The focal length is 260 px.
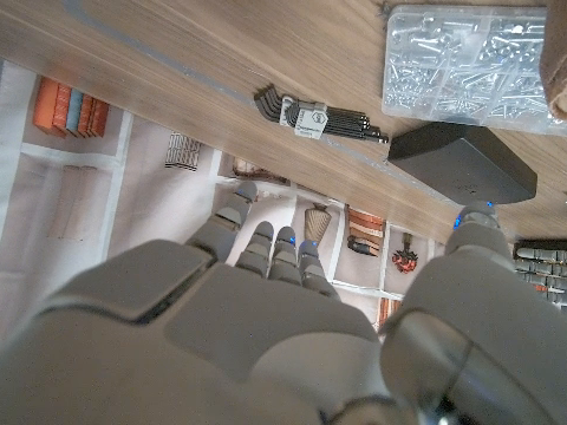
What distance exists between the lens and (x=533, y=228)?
47.4 centimetres

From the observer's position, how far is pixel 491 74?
19.7cm

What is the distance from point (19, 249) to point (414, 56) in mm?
680

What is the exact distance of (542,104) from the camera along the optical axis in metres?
0.203

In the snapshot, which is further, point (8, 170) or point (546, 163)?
point (8, 170)

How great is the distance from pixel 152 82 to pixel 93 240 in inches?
12.39

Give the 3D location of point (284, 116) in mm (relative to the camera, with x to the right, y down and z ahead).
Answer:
(3, -120, 362)

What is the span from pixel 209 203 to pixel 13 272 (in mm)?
343

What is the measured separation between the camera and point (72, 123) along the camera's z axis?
0.565 m

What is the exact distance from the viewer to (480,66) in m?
0.195

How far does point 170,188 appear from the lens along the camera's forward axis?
0.599 m

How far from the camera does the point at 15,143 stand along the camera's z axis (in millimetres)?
531

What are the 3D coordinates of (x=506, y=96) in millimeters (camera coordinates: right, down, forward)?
(193, -93, 209)

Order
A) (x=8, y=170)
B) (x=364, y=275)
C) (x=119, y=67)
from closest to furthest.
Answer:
(x=119, y=67), (x=8, y=170), (x=364, y=275)

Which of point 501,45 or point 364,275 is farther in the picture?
point 364,275

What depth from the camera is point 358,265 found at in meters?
0.710

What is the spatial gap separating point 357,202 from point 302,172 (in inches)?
7.20

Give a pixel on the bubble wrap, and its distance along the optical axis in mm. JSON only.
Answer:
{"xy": [464, 59], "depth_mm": 195}
